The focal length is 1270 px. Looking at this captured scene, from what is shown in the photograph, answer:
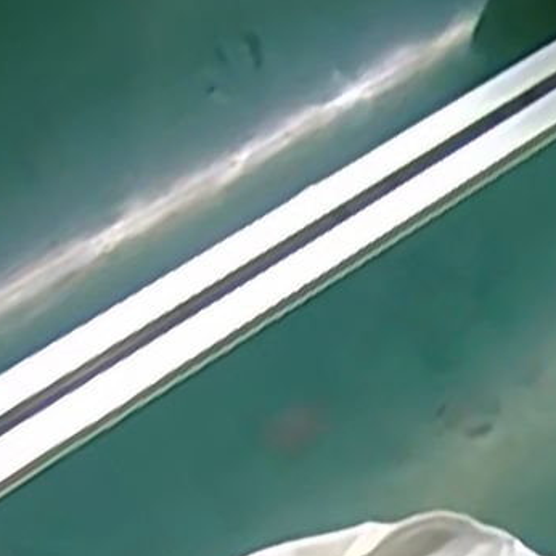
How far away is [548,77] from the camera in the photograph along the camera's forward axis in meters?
0.573

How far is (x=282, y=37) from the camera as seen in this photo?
1.894m

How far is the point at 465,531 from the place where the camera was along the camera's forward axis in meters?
0.404

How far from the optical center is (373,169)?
52.2 cm

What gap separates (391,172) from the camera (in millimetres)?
522

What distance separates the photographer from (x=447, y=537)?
40.3 cm
